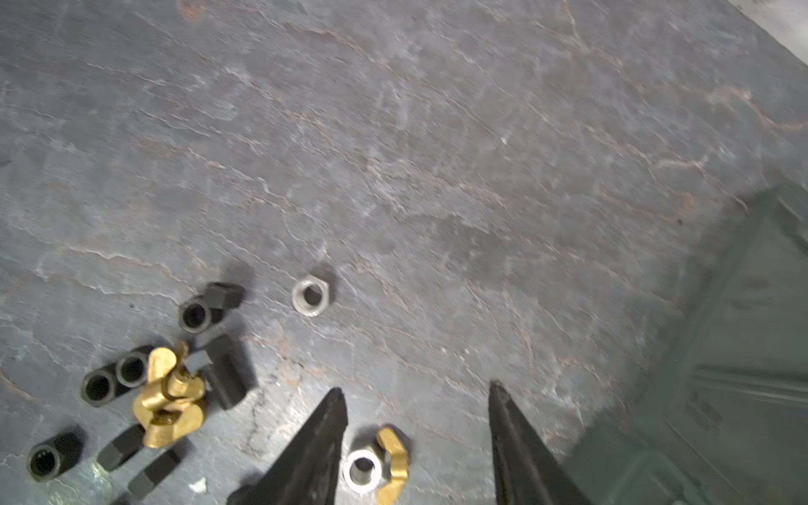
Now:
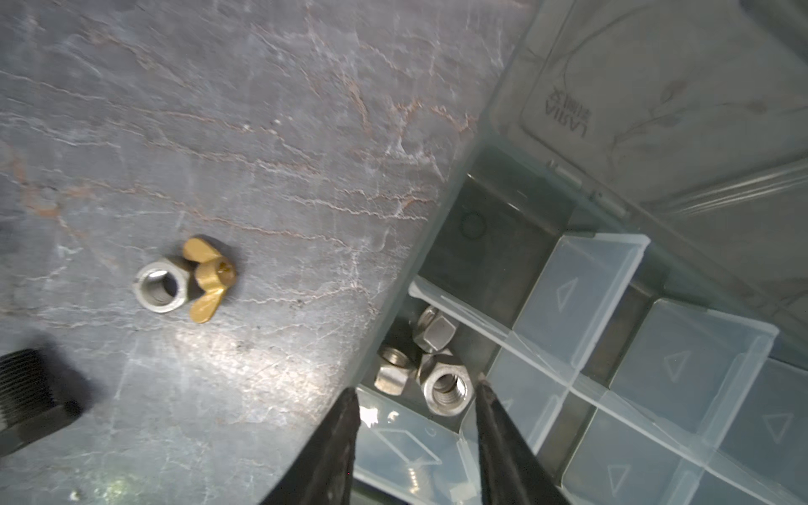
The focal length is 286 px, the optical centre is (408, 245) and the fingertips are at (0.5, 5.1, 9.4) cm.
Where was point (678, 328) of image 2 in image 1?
out of view
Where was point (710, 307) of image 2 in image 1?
out of view
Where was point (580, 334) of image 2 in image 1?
out of view
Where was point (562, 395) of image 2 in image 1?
out of view
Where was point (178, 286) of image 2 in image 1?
[374, 470]
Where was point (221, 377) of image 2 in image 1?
out of view
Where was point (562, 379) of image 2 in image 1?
out of view
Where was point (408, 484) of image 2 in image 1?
out of view
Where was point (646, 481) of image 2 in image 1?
out of view
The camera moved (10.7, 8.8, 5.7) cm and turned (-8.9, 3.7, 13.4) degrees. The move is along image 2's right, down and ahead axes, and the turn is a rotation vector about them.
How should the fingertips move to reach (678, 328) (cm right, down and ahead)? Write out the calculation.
Match in image 1: out of view, so can't triangulate
Estimated depth: about 15.6 cm
Right of the camera: about 14.8 cm
Down from the camera: about 4.3 cm
Offset = (right, down, depth) - fingertips = (14.8, 4.3, 15.6) - (0.5, 5.1, 9.4) = (14.3, -0.8, 6.2) cm
If I closed now, would that point be between the fingertips? no
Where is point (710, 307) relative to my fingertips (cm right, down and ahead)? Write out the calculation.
Match in image 1: out of view, so can't triangulate
Estimated depth: about 14.6 cm
Right of the camera: about 15.5 cm
Down from the camera: about 3.0 cm
Offset = (right, down, depth) - fingertips = (15.5, 3.0, 14.6) - (0.5, 5.1, 9.4) = (15.0, -2.1, 5.2) cm
If I closed now, would that point be between the fingertips? no
